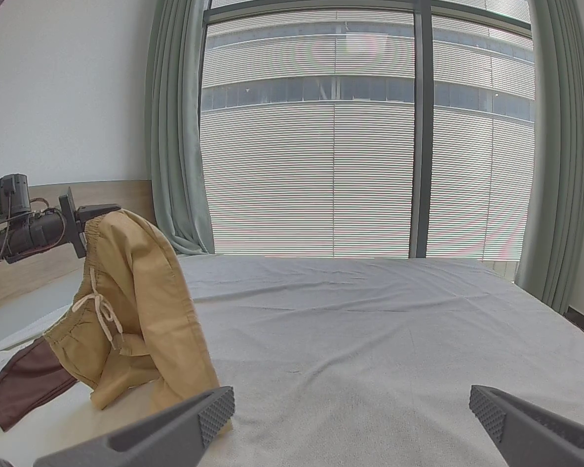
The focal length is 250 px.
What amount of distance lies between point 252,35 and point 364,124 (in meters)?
0.953

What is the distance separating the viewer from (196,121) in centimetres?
152.3

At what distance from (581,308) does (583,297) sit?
7.6 cm

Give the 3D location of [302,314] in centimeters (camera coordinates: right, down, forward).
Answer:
(2.9, 25.2, 78.1)

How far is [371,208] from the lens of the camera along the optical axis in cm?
150.0

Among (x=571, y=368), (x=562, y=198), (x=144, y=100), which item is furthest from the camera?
(x=144, y=100)

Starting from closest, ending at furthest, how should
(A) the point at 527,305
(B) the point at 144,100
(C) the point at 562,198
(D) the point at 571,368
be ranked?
(D) the point at 571,368 → (A) the point at 527,305 → (C) the point at 562,198 → (B) the point at 144,100

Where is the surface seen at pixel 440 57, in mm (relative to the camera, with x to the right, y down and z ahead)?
(819, -1094, 1202)

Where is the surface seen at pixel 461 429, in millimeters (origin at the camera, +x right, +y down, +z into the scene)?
(259, 317, 277)

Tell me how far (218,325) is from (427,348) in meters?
0.593

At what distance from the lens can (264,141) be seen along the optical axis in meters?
1.549

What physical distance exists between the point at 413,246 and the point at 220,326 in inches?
46.34

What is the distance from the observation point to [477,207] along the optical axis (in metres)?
1.266

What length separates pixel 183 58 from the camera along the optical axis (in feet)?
4.634

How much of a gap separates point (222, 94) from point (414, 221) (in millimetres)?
1437

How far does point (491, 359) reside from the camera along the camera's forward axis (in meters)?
0.429

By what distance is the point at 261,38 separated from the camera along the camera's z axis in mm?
1468

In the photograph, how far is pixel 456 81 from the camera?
3.927 ft

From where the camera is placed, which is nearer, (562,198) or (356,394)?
(356,394)

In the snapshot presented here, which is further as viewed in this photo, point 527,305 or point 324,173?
point 324,173

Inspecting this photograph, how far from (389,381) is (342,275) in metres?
0.693

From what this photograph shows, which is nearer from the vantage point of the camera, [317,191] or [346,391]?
[346,391]

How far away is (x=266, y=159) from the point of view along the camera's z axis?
5.131 ft
